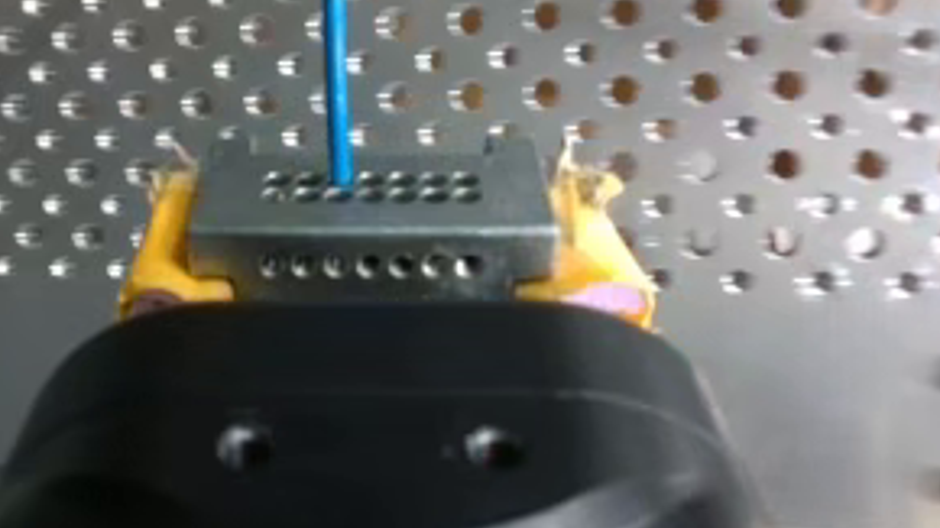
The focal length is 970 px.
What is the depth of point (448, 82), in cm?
26.7
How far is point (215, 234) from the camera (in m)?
0.12
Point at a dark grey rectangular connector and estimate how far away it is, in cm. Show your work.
Pixel: (442, 231)
Endpoints: (192, 220), (552, 220)
Apparent size = 552 − 192 = 360 px
True size ≈ 4.6 cm
Depth = focal length × true size / apparent size = 970 × 4.6 / 360 = 12.4 cm
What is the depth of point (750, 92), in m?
0.25
